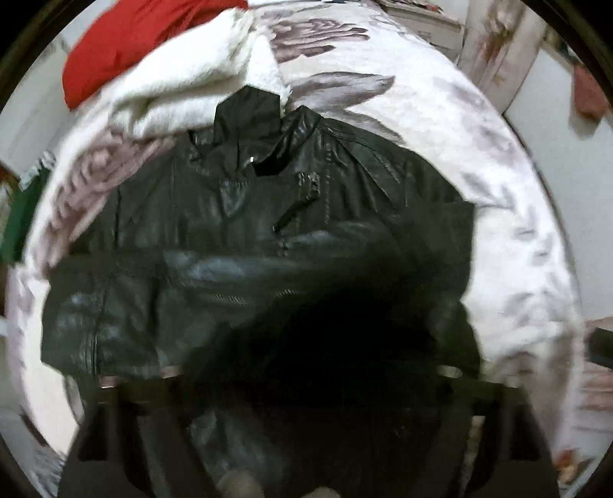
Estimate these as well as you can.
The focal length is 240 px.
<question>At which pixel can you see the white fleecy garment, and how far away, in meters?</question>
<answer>(199, 84), 0.20 meters</answer>
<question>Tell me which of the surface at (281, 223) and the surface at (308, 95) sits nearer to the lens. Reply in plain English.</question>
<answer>The surface at (281, 223).</answer>
